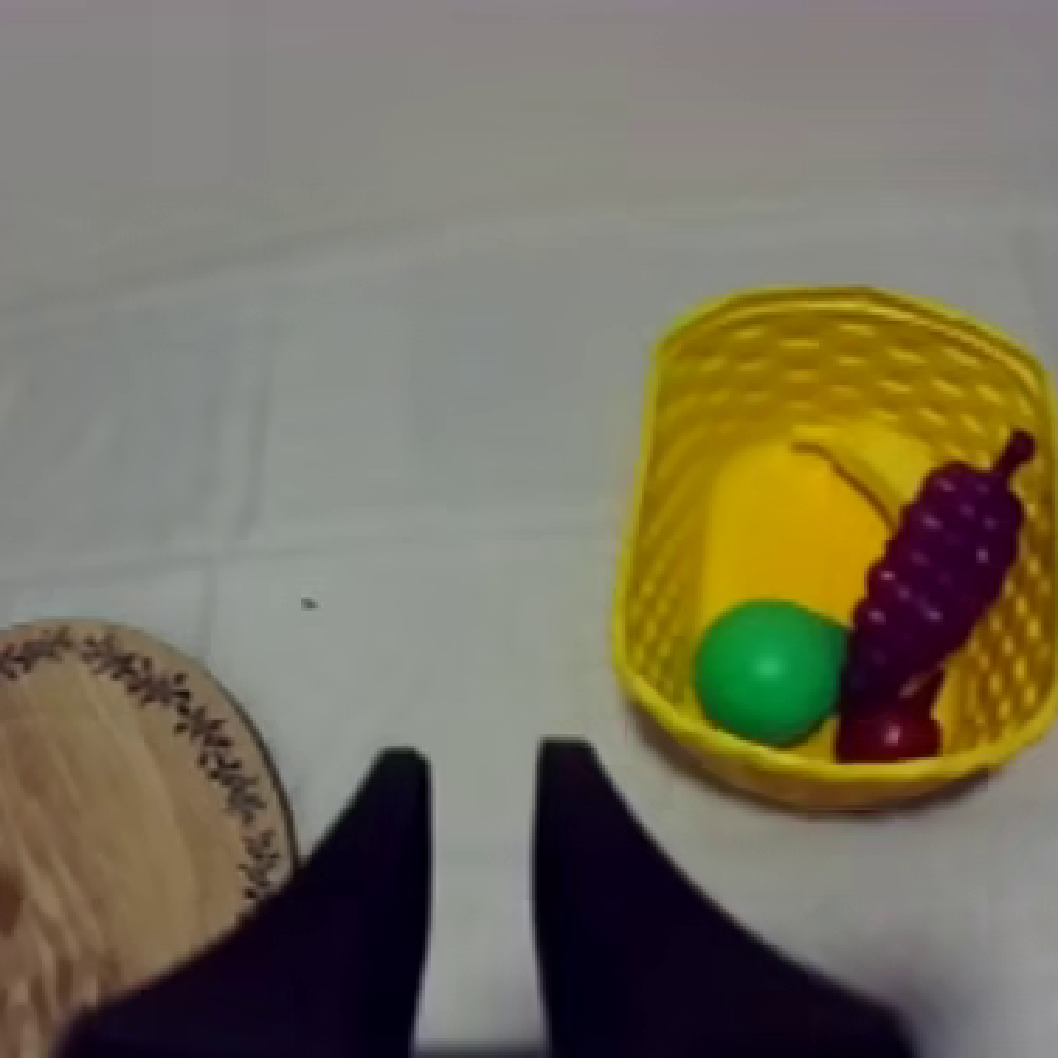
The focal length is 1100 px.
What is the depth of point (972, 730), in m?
0.426
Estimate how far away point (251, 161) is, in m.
0.615
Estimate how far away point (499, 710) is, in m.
0.509
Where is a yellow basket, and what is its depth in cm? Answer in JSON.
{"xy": [783, 361], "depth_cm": 50.1}
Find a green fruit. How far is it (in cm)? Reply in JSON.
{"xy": [772, 651], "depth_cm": 44.0}
